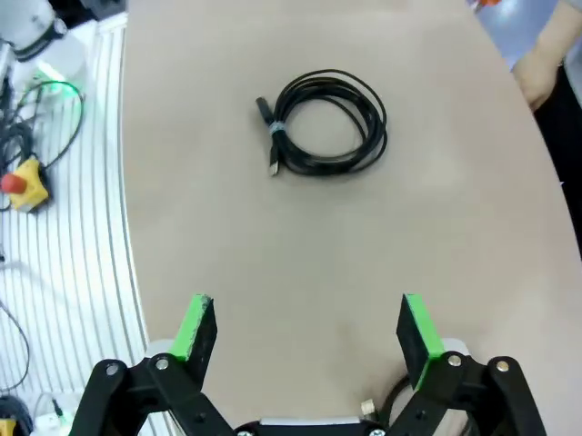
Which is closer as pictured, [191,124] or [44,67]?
[191,124]

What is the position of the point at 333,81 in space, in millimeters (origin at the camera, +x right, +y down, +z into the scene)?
(52, -185, 391)

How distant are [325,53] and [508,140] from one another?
0.289 m

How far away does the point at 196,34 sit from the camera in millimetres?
417

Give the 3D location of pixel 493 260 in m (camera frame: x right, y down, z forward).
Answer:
(0.249, 0.043, 0.354)

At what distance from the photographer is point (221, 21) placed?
1.384ft

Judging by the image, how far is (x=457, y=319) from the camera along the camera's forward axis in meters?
0.340

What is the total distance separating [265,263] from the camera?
1.153 ft

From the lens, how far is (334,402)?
0.320 m

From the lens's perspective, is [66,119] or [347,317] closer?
[347,317]

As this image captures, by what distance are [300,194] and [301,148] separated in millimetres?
57

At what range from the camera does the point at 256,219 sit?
0.361m

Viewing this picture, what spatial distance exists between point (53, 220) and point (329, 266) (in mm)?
520

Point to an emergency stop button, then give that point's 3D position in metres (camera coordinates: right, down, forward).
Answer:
[22, 185], at (-0.486, -0.072, 0.447)

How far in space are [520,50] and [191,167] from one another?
2232 mm

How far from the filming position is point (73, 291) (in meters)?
0.483

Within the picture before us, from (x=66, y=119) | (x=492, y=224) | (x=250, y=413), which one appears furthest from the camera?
(x=66, y=119)

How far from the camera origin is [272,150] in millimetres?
371
